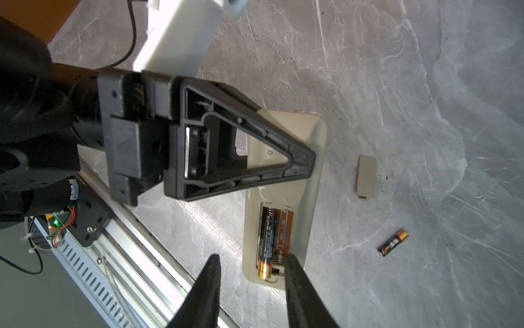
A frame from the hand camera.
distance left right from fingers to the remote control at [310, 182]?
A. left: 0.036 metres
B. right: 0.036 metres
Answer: B
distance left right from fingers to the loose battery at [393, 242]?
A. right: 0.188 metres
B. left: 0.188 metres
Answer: A
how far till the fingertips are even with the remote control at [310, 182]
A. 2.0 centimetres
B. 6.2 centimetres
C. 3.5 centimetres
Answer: C
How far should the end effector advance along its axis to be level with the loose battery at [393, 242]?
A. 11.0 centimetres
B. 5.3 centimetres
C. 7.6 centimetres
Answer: A
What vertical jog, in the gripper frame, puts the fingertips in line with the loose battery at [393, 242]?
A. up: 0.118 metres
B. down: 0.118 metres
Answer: B
